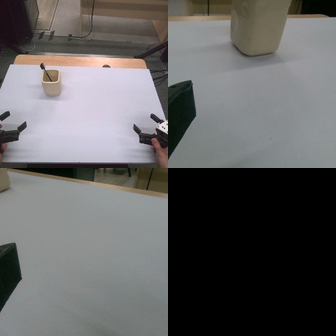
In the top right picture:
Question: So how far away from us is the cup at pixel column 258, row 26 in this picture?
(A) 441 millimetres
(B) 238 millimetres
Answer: (B)

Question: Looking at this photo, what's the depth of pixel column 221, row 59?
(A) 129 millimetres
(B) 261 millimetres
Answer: (B)

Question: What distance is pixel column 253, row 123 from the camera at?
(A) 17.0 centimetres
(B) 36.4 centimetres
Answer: (A)

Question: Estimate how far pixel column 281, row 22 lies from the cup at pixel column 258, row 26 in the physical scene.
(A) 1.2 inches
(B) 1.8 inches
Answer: (B)

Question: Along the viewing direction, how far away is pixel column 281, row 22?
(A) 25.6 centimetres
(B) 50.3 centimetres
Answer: (A)

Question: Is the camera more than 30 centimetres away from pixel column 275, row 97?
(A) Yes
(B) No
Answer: (B)

